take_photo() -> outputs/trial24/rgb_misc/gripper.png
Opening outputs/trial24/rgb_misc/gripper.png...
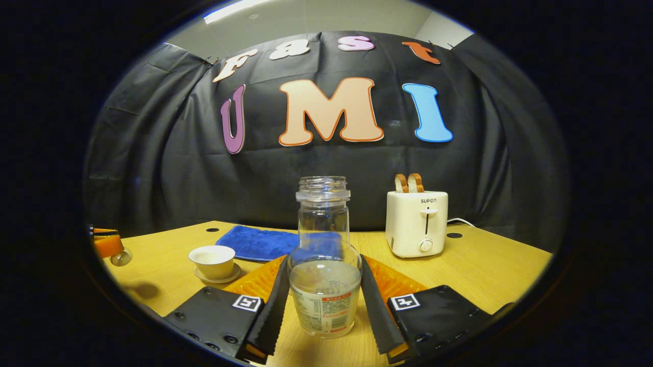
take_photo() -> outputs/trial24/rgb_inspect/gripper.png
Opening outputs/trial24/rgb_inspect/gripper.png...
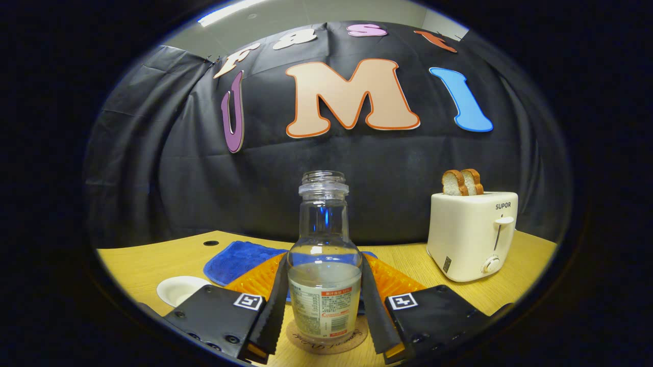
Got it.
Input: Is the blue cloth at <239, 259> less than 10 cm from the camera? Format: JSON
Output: {"estimate": false}
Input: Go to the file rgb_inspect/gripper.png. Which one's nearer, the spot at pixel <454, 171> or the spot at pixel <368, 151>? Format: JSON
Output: {"estimate": "spot at pixel <454, 171>"}
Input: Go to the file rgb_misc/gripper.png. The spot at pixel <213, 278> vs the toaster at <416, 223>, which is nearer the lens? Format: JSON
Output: {"estimate": "spot at pixel <213, 278>"}
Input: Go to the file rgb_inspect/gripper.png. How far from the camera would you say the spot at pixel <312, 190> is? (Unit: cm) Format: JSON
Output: {"estimate_cm": 11.8}
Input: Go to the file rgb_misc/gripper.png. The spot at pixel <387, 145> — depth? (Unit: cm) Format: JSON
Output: {"estimate_cm": 51.0}
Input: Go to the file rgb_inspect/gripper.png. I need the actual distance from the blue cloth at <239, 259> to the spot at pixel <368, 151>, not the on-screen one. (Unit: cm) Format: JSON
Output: {"estimate_cm": 42.3}
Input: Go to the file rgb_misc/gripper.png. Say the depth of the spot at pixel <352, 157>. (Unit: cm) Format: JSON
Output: {"estimate_cm": 53.3}
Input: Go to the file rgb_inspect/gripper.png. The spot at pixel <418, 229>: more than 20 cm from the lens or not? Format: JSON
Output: {"estimate": true}
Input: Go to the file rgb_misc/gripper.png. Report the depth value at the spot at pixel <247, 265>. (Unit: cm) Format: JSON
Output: {"estimate_cm": 28.8}
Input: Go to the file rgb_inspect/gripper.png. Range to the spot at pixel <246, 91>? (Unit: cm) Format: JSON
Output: {"estimate_cm": 47.5}
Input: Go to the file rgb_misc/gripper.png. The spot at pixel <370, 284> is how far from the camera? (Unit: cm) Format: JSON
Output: {"estimate_cm": 9.2}
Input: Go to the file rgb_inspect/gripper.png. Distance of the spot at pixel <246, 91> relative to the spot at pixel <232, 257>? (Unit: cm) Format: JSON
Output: {"estimate_cm": 64.7}
